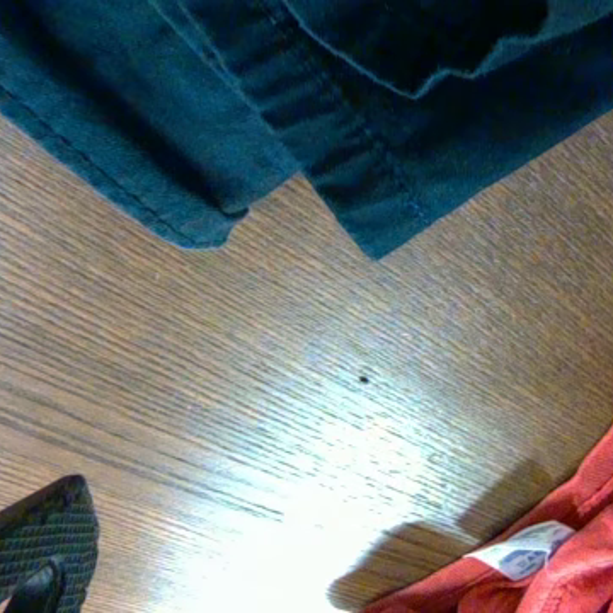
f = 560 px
Teleop check: in the wrist view, should I jog up or down to line up with the dark navy garment near (193, 99), and how far?
Answer: Should be 6.3 cm up.
The gripper should point straight at the small white label near (515, 555). How far must it move in each in-plane direction?
Answer: Translate 5.5 cm right and 10.0 cm down.
Still short of the small white label near (515, 555) after the jaws advance 4 cm straight ahead? Answer yes or no.
Answer: Yes.
How far does the arm still need to advance before the fingertips are even with the dark navy garment near (193, 99)?
Answer: 2.5 cm forward.
In which lateral direction, left or right, does the dark navy garment near (193, 99) sit relative to the gripper?
Answer: Going by the photo, left.
